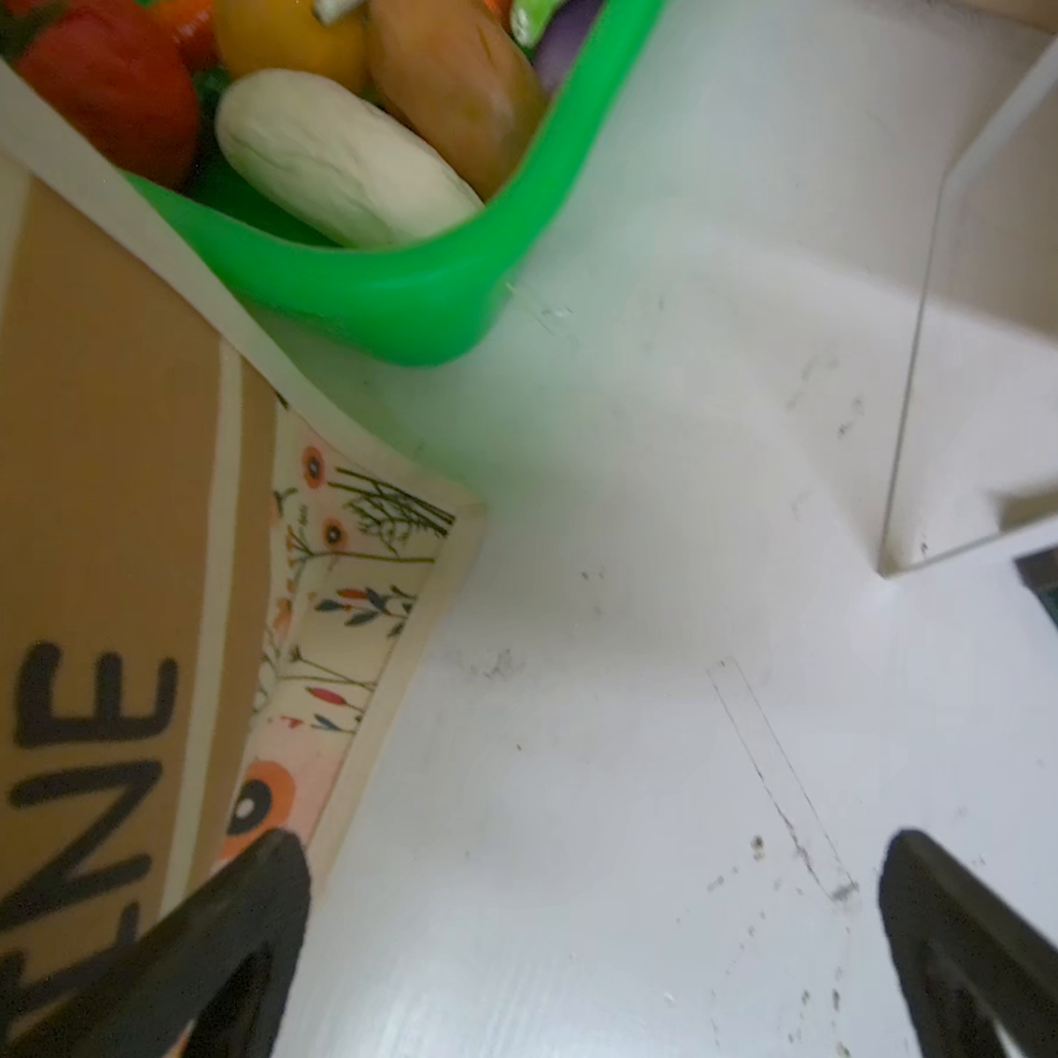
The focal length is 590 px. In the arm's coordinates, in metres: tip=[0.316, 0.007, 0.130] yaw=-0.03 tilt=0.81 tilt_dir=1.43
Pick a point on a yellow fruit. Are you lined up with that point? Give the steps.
Yellow fruit: pixel (271, 34)
Where the gripper would land, going straight down: (553, 806)
Offset right in the picture ≈ -0.114 m
Offset up in the picture ≈ 0.258 m
Picture right, in the arm's axes = (cos(yaw), sin(yaw)) = (cos(-0.03), sin(-0.03)) = (1.000, -0.030)
Picture up, in the arm's axes = (-sin(yaw), cos(yaw)) = (0.030, 1.000)
Move = offset right * picture right + offset up * picture up = -0.114 * (1.000, -0.030) + 0.258 * (0.030, 1.000) = (-0.106, 0.261) m
Goal = tip + move = (0.316, 0.007) + (-0.106, 0.261) = (0.210, 0.268) m
Length of the move = sqrt((-0.106)^2 + 0.261^2) = 0.282 m
Lined up (within 0.02 m)? 0.282 >= 0.02, so no
